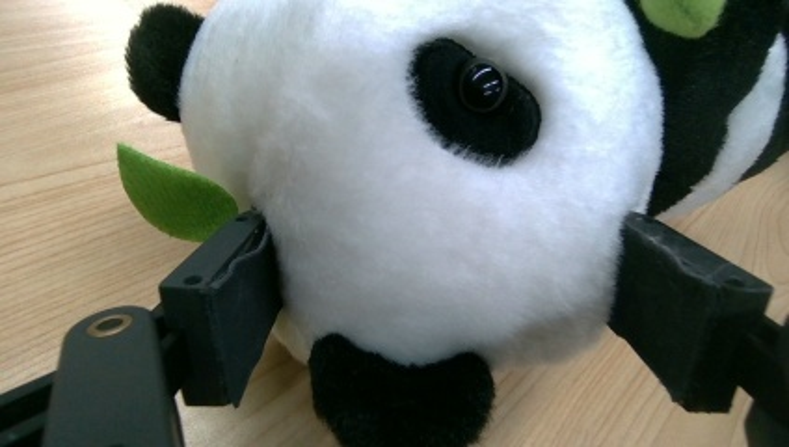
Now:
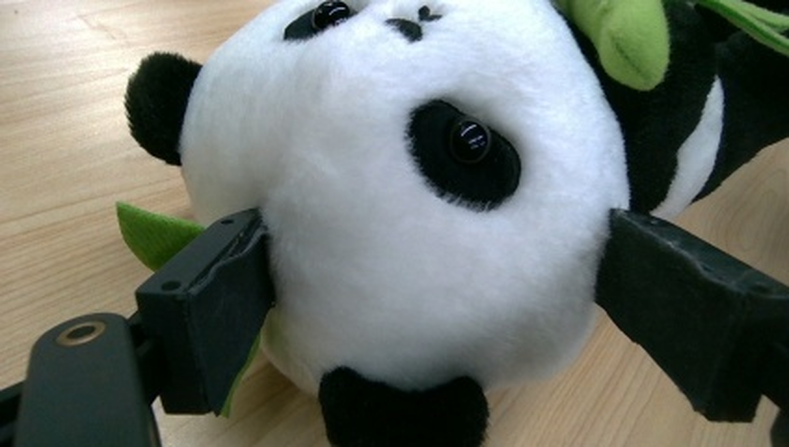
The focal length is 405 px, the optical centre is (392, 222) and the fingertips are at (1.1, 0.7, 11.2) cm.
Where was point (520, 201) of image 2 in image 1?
[538, 155]
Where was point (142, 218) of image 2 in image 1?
[143, 163]
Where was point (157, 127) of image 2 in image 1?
[155, 79]
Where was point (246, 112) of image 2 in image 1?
[239, 54]
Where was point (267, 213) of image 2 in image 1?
[256, 164]
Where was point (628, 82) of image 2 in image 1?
[673, 29]
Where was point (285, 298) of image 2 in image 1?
[281, 264]
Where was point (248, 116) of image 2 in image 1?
[240, 58]
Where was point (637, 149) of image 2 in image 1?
[678, 111]
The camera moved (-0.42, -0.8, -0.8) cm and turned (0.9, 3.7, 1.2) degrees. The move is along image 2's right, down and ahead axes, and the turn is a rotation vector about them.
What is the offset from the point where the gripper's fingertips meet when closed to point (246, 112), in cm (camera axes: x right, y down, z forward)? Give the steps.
In image 1: (239, 54)
Lens distortion: small
With the camera's turn undone = (239, 54) rotated by (-0.9, -3.7, -1.2) degrees = (206, 61)
Shift in y = 61 − 112 = -51 px
Pixels from centre = 61 − 222 = -161 px
Depth = (focal length × move down − pixels from centre × move ahead) ÷ shift = (405 × (-0.8) − (-161) × (-0.8)) ÷ (-51) = (-324 − 128.8) ÷ (-51) = -452.8 ÷ (-51) = 8.9 cm
Right of the camera = (x − centre x) × depth ÷ focal length = (246 − 392) × 8.9 ÷ 405 = -3.2 cm
Down from the camera = (y − centre y) × depth ÷ focal length = (112 − 222) × 8.9 ÷ 405 = -2.4 cm
From the fingertips = (right, down, depth) − fingertips = (-3.2, -2.4, 8.9) − (1.1, 0.7, 11.2) = (-4.3, -3.1, -2.3) cm
Between the fingers? no
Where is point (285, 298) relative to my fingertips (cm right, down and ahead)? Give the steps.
In image 1: (281, 264)
Lens distortion: small
With the camera's turn undone = (281, 264) rotated by (-0.9, -3.7, -1.2) degrees = (253, 274)
Shift in x = 253 − 285 = -32 px
Pixels from centre = 253 − 392 = -139 px
Depth = (focal length × move right − pixels from centre × move ahead) ÷ shift = (405 × (-0.42) − (-139) × (-0.8)) ÷ (-32) = (-170.1 − 111.2) ÷ (-32) = -281.3 ÷ (-32) = 8.8 cm
Right of the camera = (x − centre x) × depth ÷ focal length = (285 − 392) × 8.8 ÷ 405 = -2.3 cm
Down from the camera = (y − centre y) × depth ÷ focal length = (298 − 222) × 8.8 ÷ 405 = 1.7 cm
From the fingertips = (right, down, depth) − fingertips = (-2.3, 1.7, 8.8) − (1.1, 0.7, 11.2) = (-3.4, 1.0, -2.4) cm
Between the fingers? maybe
